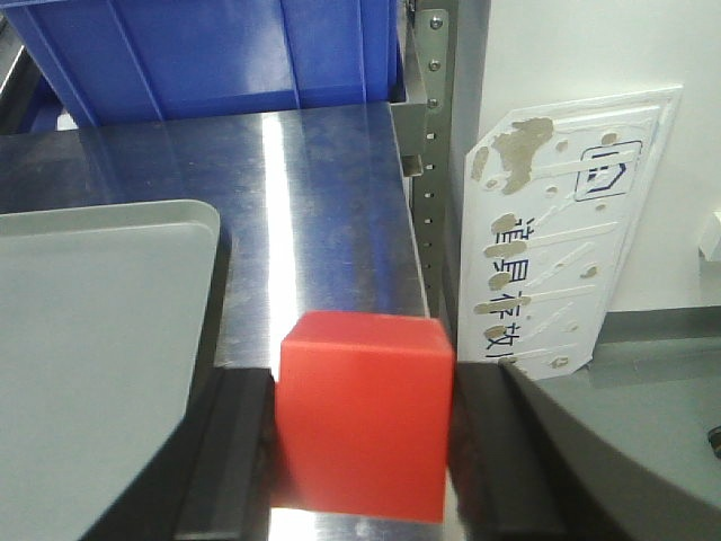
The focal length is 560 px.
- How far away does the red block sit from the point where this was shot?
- 0.101 m
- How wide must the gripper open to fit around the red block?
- 0.031 m
